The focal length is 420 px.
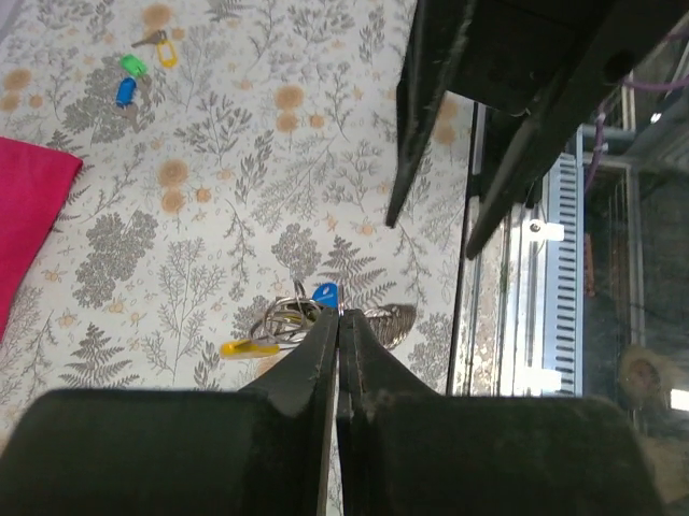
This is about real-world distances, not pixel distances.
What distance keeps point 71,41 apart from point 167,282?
1.395 ft

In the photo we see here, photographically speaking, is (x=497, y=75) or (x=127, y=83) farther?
(x=127, y=83)

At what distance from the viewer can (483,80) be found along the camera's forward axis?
0.184 metres

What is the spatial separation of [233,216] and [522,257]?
340 mm

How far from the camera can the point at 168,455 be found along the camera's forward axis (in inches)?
1.20

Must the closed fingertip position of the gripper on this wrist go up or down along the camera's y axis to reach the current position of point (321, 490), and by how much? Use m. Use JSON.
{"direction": "down", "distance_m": 0.018}

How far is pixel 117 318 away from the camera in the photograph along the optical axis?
0.474 m

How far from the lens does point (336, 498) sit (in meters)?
0.095

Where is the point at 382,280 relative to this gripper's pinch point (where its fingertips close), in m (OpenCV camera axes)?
(0.044, 0.000, 0.320)

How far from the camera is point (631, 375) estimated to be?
42.2 cm

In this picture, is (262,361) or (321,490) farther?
(262,361)

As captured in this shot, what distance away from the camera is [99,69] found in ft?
1.947

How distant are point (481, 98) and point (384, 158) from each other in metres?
0.330

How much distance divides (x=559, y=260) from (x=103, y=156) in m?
0.579

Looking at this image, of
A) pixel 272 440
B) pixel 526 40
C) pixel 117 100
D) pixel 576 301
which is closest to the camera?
pixel 272 440

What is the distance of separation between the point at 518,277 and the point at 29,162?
2.022 feet

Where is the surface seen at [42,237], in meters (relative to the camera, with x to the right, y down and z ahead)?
(-0.373, -0.033, 0.506)

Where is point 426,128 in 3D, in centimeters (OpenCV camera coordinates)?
(2.9, -4.9, 15.2)

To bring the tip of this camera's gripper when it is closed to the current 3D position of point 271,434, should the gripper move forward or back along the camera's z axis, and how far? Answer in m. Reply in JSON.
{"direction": "back", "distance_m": 0.110}

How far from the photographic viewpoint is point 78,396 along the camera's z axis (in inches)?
1.32

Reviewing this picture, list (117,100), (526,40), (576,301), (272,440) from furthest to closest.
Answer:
(117,100) > (576,301) > (526,40) > (272,440)

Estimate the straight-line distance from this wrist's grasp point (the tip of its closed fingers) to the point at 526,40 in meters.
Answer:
0.129

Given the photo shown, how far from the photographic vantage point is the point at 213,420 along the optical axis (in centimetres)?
3.2

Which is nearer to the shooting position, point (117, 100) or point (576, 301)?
point (576, 301)

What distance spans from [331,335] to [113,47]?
686 millimetres

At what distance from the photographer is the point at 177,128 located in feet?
1.811

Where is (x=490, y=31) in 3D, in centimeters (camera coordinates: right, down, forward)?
(5.7, -9.2, 16.3)
